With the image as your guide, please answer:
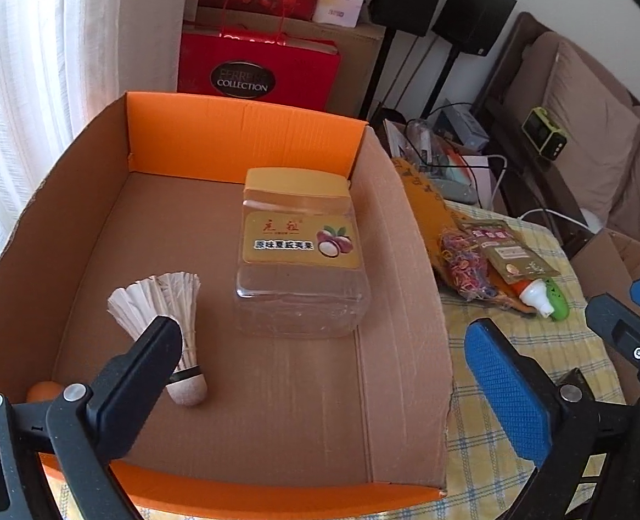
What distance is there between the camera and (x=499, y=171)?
82.5cm

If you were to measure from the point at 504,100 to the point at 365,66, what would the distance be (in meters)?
0.652

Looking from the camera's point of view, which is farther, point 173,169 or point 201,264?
point 173,169

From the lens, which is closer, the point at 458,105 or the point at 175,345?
the point at 175,345

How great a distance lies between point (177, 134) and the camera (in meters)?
0.284

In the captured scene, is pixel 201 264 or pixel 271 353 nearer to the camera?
pixel 271 353

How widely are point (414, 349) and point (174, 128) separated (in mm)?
275

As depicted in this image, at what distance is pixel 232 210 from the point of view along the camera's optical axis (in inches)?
12.37

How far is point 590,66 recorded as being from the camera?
724 mm

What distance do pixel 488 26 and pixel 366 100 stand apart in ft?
1.409

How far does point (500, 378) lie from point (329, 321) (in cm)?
16.0

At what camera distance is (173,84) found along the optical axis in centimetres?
41.4

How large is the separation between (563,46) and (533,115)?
0.307 m

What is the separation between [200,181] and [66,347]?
208 millimetres

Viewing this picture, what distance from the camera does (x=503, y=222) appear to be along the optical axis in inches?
15.69

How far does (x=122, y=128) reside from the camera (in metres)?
0.266

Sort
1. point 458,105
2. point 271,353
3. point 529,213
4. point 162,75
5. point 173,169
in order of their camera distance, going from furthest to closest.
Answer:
point 458,105
point 529,213
point 162,75
point 173,169
point 271,353

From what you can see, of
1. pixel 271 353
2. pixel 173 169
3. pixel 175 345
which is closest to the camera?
pixel 175 345

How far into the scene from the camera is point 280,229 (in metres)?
0.233

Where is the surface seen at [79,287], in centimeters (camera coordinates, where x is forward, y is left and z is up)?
(22.6, 19.6, -2.8)

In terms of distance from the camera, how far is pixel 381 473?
19.2 cm

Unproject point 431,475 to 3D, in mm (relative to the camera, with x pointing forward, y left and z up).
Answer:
(138, -54, -109)

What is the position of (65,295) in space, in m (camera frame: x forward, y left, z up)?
(0.204, 0.194, -0.033)
